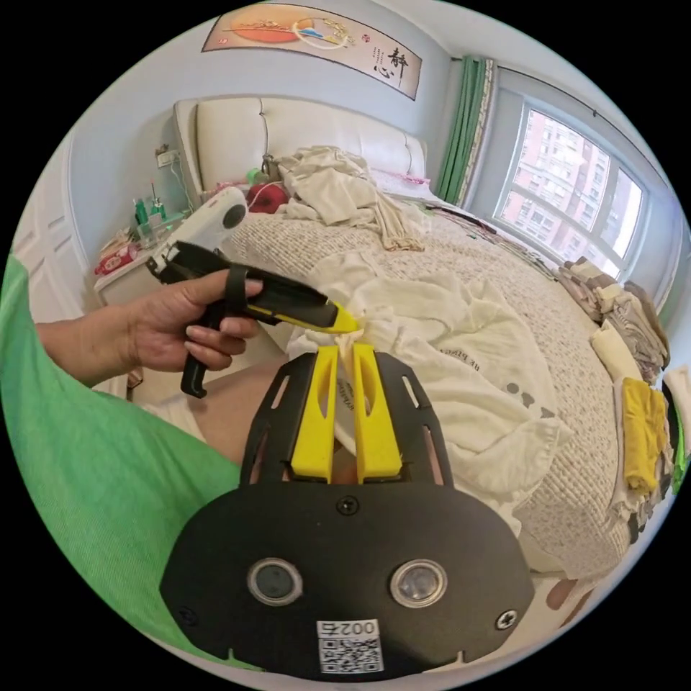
[INFO] lens-to-spot at 416,203 distance (cm): 110
[INFO] dist the spot at 345,275 to the spot at 376,443 (cm): 37
[INFO] distant one of the spot at 345,275, the spot at 409,174: spot at 409,174
